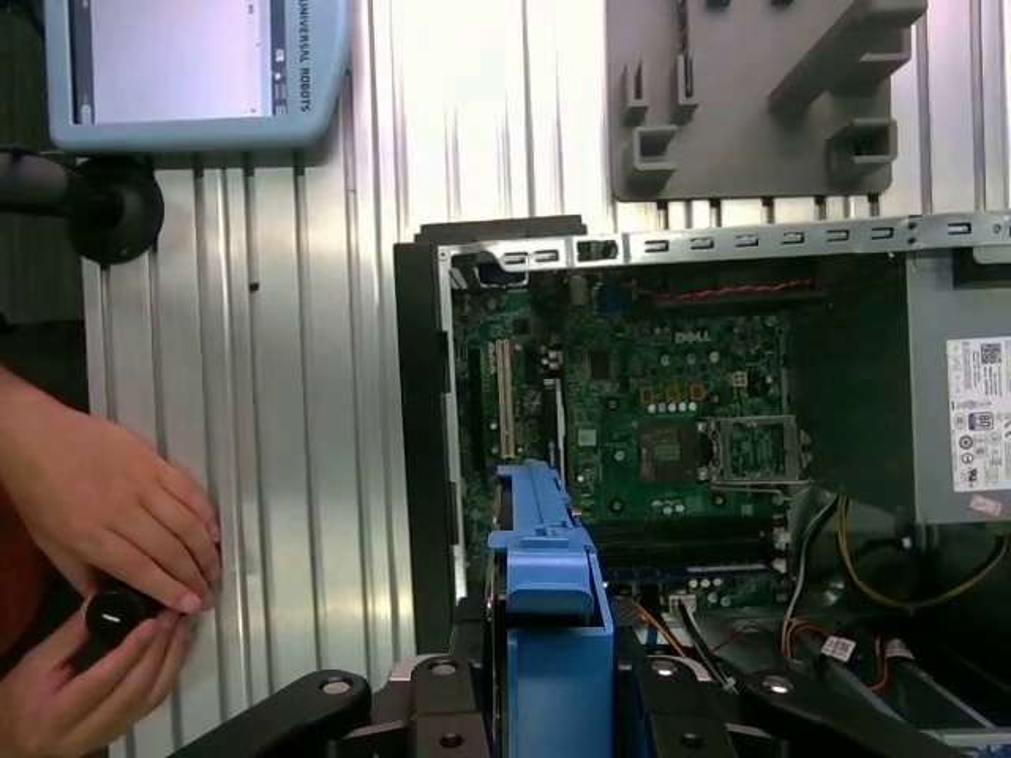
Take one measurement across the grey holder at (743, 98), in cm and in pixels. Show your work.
Physical span ≈ 20.8 cm
Edges: (610, 100), (890, 100)
Span in pixels = 890 − 610 = 280 px
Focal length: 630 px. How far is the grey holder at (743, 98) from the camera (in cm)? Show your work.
Depth = focal length × physical span / span in pixels = 630 × 20.8 / 280 = 46.8 cm
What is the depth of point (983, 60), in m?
0.463
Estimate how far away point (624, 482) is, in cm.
46.5
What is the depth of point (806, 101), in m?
0.451
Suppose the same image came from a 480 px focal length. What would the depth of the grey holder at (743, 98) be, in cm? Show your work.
Depth = focal length × physical span / span in pixels = 480 × 20.8 / 280 = 35.7 cm
